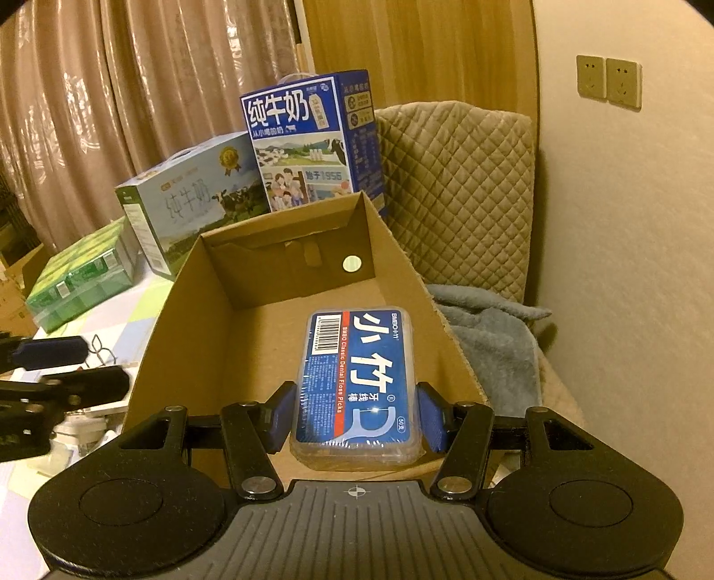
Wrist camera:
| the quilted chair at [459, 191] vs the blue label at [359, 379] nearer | the blue label |
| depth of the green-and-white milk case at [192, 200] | 52.5 cm |
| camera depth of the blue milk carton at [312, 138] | 48.4 cm |
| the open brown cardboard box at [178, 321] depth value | 28.1 cm |
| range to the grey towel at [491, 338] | 62.6 cm |
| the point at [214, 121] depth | 117.7 cm |
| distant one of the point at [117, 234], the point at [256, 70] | the point at [256, 70] |
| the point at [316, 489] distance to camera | 5.7 cm |
